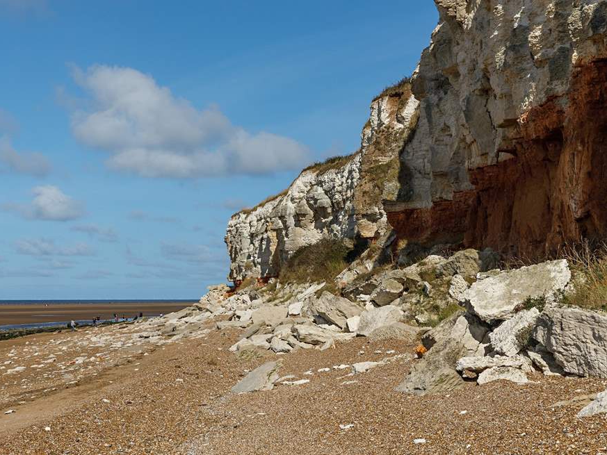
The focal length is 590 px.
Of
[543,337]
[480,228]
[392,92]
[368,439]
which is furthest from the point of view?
[392,92]

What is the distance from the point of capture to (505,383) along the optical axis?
875 cm

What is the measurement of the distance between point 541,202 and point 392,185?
32.6 ft

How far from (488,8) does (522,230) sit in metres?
6.76

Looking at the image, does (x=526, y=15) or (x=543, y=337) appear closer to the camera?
(x=543, y=337)

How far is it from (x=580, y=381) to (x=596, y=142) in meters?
8.01

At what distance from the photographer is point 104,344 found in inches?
1139

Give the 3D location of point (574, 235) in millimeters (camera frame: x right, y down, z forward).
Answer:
(6522, 185, 14834)

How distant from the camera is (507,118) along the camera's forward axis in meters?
17.4

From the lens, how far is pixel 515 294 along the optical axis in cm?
1145

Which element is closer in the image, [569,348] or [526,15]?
[569,348]

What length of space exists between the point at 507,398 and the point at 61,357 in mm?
21450

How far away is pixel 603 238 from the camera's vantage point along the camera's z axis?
540 inches

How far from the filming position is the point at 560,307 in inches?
366

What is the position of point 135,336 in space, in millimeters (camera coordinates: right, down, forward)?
(-9051, 5903, 31442)

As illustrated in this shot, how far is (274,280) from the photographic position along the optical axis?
42.4 metres

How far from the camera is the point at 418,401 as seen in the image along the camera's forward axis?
29.5 ft

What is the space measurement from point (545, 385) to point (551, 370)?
74 centimetres

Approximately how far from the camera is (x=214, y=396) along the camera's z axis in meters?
12.7

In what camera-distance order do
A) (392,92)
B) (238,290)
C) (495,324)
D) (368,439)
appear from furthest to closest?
(238,290), (392,92), (495,324), (368,439)

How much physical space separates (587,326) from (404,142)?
20897 millimetres

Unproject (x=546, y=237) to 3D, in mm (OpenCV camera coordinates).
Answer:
(6610, 266, 16698)

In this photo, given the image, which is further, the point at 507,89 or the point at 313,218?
the point at 313,218
